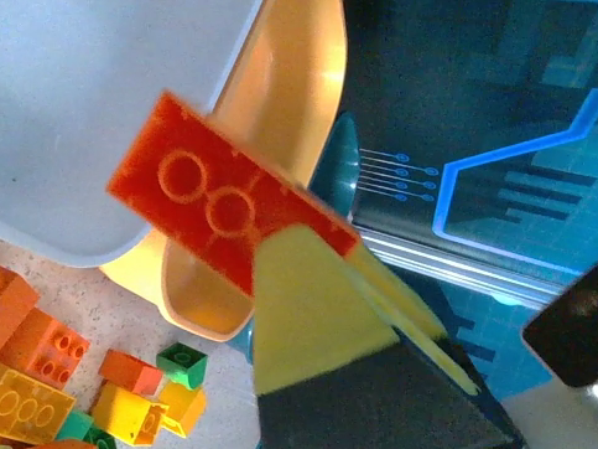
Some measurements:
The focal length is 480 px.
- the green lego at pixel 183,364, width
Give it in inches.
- Around 1.6 in across.
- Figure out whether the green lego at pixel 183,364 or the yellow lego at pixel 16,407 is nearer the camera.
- The yellow lego is nearer the lens.
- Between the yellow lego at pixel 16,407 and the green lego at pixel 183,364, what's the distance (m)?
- Around 0.170 m, point to point.
